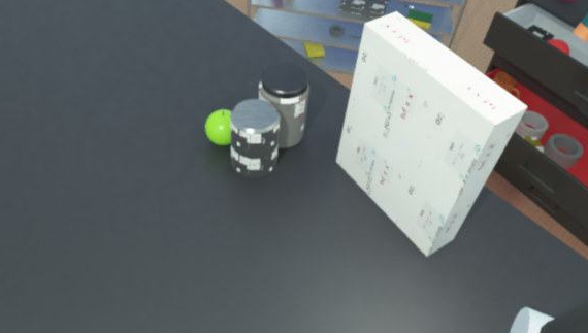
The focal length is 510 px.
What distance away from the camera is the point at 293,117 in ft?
2.667

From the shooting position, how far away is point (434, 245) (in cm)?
73.9

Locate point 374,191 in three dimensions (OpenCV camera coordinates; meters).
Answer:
(0.125, 0.038, 0.798)

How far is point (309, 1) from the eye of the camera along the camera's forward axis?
7.081 feet

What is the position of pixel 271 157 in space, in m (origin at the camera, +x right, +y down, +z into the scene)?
(-0.035, -0.015, 0.801)

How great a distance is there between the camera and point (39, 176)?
0.794m

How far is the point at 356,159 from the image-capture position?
2.640 feet

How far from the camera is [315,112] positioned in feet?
3.061

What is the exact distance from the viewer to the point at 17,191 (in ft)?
2.536

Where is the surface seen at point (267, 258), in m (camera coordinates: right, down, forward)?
(-0.037, 0.130, 0.733)

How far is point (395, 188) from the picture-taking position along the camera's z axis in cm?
74.8

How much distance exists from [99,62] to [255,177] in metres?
0.415

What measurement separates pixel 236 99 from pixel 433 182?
1.373 feet

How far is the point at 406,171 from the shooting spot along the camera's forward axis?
710 mm
